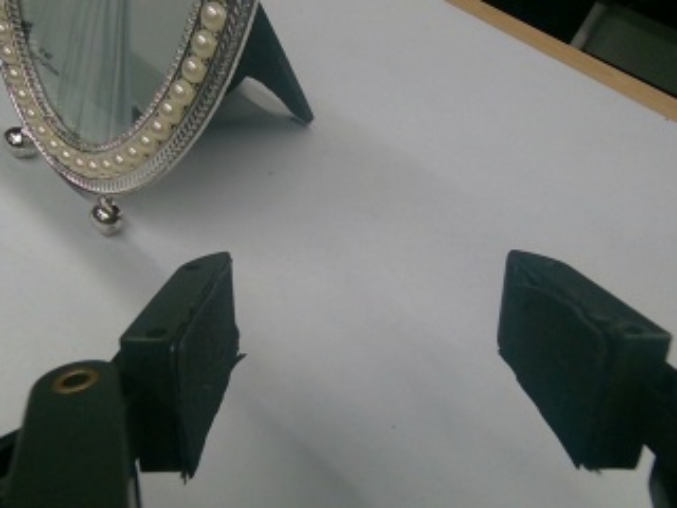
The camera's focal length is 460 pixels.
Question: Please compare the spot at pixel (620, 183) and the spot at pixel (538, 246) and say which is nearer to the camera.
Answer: spot at pixel (538, 246)

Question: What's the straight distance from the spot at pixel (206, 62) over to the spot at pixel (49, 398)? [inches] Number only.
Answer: 4

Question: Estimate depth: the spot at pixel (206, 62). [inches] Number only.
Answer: 5

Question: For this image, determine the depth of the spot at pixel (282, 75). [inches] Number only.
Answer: 8

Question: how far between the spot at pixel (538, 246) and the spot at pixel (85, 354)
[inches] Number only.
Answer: 8

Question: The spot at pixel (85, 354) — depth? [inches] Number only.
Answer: 6

